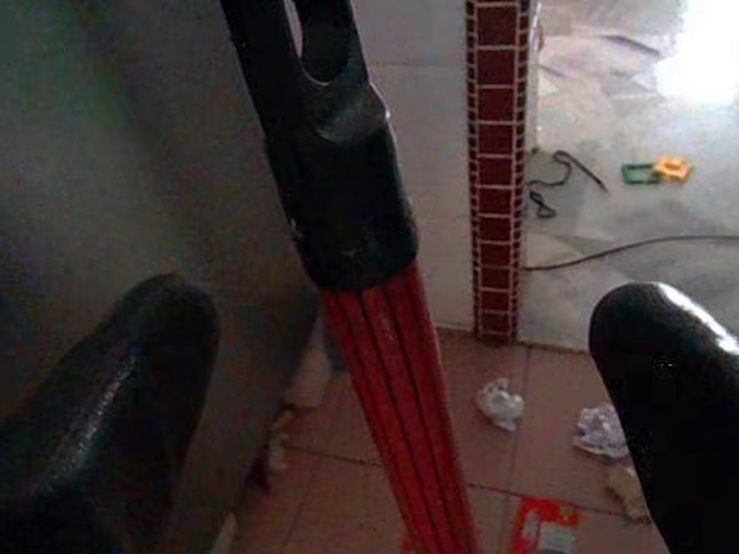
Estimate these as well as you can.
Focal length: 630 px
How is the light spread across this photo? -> Most of the scene is dim, with a bright glare in the top right corner.
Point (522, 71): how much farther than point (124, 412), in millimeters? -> roughly 696 millimetres
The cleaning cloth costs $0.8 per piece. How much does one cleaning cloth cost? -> One cleaning cloth costs $0.8.
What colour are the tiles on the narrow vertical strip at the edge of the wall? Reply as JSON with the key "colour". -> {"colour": "dark red"}
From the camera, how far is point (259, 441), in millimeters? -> roughly 947 millimetres
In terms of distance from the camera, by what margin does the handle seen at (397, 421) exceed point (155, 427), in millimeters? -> roughly 30 millimetres
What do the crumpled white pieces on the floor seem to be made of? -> Paper or tissue
